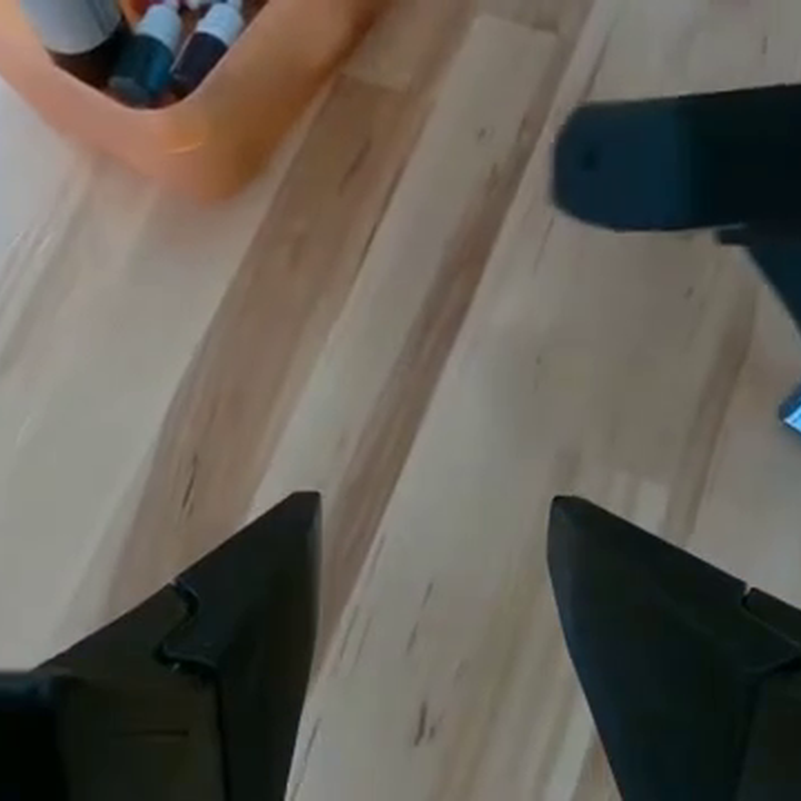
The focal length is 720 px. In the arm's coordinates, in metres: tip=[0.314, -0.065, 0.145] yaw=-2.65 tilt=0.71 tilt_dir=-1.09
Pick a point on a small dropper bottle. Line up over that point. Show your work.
Small dropper bottle: pixel (141, 78)
Where the gripper would land: (410, 612)
Gap right in the picture: about -0.104 m
Gap up in the picture: about 0.198 m
Picture right, in the arm's axes = (cos(yaw), sin(yaw)) = (cos(-2.65), sin(-2.65)) = (-0.882, -0.472)
Picture up, in the arm's axes = (-sin(yaw), cos(yaw)) = (0.472, -0.882)
Move = gap right * picture right + gap up * picture up = -0.104 * (-0.882, -0.472) + 0.198 * (0.472, -0.882) = (0.185, -0.126) m
Target = tip + move = (0.314, -0.065) + (0.185, -0.126) = (0.499, -0.191) m
Distance to move = sqrt(0.185^2 + (-0.126)^2) = 0.224 m
Lined up before the move (within 0.02 m)? 0.224 >= 0.02, so no
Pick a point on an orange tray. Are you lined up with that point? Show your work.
Orange tray: pixel (201, 143)
Where the gripper would land: (410, 612)
Gap right in the picture: about -0.069 m
Gap up in the picture: about 0.145 m
Picture right, in the arm's axes = (cos(yaw), sin(yaw)) = (cos(-2.65), sin(-2.65)) = (-0.882, -0.472)
Picture up, in the arm's axes = (-sin(yaw), cos(yaw)) = (0.472, -0.882)
Move = gap right * picture right + gap up * picture up = -0.069 * (-0.882, -0.472) + 0.145 * (0.472, -0.882) = (0.129, -0.095) m
Target = tip + move = (0.314, -0.065) + (0.129, -0.095) = (0.443, -0.160) m
Distance to move = sqrt(0.129^2 + (-0.095)^2) = 0.160 m
Lined up (within 0.02 m)? 0.160 >= 0.02, so no
